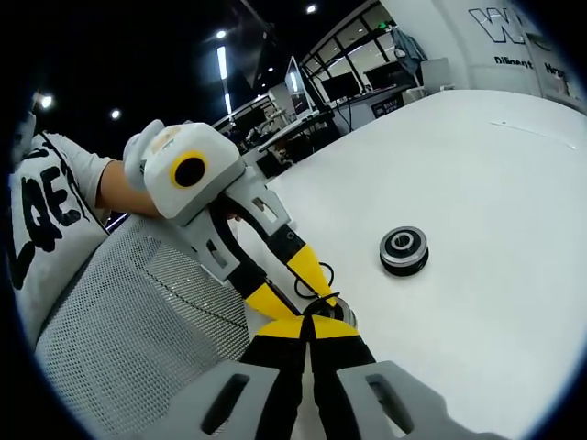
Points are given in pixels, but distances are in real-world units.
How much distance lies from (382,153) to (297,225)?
0.227 meters

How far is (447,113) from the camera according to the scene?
0.365m

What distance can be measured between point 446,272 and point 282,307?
0.126 metres

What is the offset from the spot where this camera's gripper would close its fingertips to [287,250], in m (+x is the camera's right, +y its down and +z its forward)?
(-0.014, -0.044, 0.010)

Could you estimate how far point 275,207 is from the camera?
14.6cm

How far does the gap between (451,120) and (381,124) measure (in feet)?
0.831

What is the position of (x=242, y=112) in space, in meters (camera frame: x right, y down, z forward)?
(-1.459, -2.802, 4.059)

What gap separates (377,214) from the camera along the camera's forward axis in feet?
0.704

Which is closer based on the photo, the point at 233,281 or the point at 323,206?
the point at 233,281

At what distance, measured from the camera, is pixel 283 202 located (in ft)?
1.295

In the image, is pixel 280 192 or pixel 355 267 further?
pixel 280 192

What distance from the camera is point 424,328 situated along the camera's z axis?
96mm

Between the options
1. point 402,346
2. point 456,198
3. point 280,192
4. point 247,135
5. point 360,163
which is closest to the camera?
point 402,346

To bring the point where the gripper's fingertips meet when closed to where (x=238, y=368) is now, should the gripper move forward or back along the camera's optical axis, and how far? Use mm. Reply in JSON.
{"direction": "back", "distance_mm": 75}

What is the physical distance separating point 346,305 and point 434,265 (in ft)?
0.257

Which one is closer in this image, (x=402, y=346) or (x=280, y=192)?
(x=402, y=346)

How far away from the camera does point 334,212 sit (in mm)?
267

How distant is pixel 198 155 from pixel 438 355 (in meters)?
0.199

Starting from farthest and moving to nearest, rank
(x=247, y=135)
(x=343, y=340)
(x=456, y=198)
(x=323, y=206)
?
(x=247, y=135), (x=323, y=206), (x=456, y=198), (x=343, y=340)

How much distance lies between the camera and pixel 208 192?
0.137 meters

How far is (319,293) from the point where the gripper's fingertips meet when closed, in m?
0.017

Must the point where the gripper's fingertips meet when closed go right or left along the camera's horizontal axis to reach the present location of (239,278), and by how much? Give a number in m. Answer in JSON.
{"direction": "left", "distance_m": 0.048}

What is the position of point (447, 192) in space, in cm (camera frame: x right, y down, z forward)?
(16.7, -3.7, 17.5)

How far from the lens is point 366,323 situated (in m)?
0.124

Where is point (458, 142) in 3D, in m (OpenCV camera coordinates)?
(0.277, -0.147, 0.236)

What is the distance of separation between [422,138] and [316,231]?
30.0 centimetres

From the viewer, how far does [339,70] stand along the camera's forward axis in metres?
3.158
